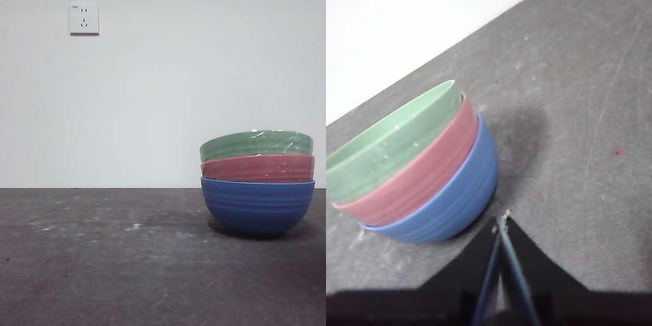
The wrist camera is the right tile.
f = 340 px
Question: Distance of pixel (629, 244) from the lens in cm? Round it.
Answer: About 22 centimeters from the camera.

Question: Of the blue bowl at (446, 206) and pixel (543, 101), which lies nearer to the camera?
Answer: It looks like the blue bowl at (446, 206) is nearer.

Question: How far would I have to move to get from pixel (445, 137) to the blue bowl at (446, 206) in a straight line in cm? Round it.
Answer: roughly 5 centimeters

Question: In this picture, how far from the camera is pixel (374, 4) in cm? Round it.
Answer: 73 centimeters or so.

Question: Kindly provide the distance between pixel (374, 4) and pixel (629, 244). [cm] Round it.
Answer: About 72 centimeters apart.

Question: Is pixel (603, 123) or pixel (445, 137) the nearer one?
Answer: Pixel (445, 137) is nearer the lens.

